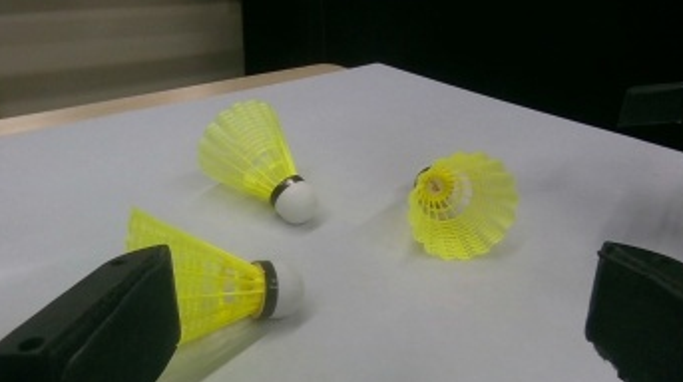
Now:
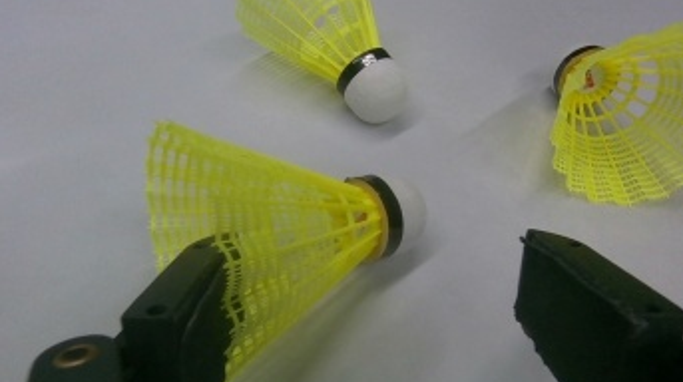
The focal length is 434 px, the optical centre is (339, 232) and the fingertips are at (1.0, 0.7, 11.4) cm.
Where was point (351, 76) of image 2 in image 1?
[278, 193]
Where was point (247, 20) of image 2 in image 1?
[204, 163]
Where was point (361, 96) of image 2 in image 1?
[286, 206]
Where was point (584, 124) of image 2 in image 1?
[436, 213]
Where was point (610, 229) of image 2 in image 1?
[456, 274]
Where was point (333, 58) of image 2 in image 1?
[266, 183]
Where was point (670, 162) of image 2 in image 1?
[486, 230]
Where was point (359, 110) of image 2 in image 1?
[285, 215]
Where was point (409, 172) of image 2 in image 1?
[320, 253]
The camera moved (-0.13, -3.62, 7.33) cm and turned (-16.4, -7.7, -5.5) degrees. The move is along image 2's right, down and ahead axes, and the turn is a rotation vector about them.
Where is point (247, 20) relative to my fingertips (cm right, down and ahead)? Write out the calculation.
Same point in image 1: (204, 163)
Lens distortion: small
Without the rotation = (204, 163) rotated by (16.4, 7.7, 5.5) degrees = (270, 19)
Disparity in x = 270 − 247 = 23 px
Pixels from centre = 270 − 339 = -69 px
Depth = (focal length × move right − pixels from centre × move ahead) ÷ disparity = (434 × (-0.13) − (-69) × 7.33) ÷ 23 = (-56.42 − (-505.77)) ÷ 23 = 449.35 ÷ 23 = 19.5 cm
Right of the camera = (x − centre x) × depth ÷ focal length = (247 − 339) × 19.5 ÷ 434 = -4.1 cm
Down from the camera = (y − centre y) × depth ÷ focal length = (20 − 232) × 19.5 ÷ 434 = -9.5 cm
From the fingertips = (right, down, depth) − fingertips = (-4.1, -9.5, 19.5) − (1.0, 0.7, 11.4) = (-5.1, -10.2, 8.1) cm
Between the fingers? no
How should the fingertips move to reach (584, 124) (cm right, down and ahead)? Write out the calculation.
Same point in image 1: (436, 213)
Lens distortion: small
Without the rotation = (436, 213) rotated by (16.4, 7.7, 5.5) degrees = (515, 93)
Disparity in x = 515 − 584 = -69 px
Pixels from centre = 515 − 339 = 176 px
Depth = (focal length × move right − pixels from centre × move ahead) ÷ disparity = (434 × (-0.13) − 176 × 7.33) ÷ (-69) = (-56.42 − 1290.08) ÷ (-69) = -1346.5 ÷ (-69) = 19.5 cm
Right of the camera ≈ 11.1 cm
Down from the camera ≈ -5.0 cm
From the fingertips = (right, down, depth) − fingertips = (11.1, -5.0, 19.5) − (1.0, 0.7, 11.4) = (10.1, -5.7, 8.1) cm
Between the fingers? no
